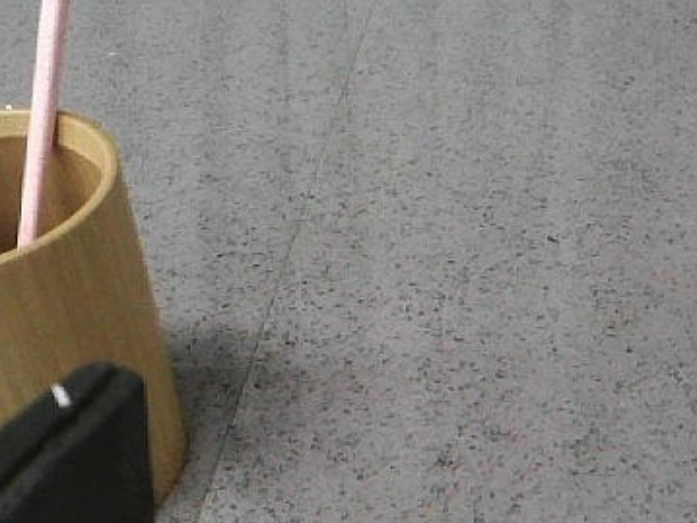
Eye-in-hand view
Operator: the depth at the chopstick at (51, 10), in cm?
Robot: 29.8 cm
Operator: Tell me the distance between the chopstick at (51, 10) and the spot at pixel (292, 401). Use cm.
Robot: 17.4 cm
Operator: how far away is the spot at pixel (138, 41) from the camera in this shot
Use cm.
Robot: 62.6 cm
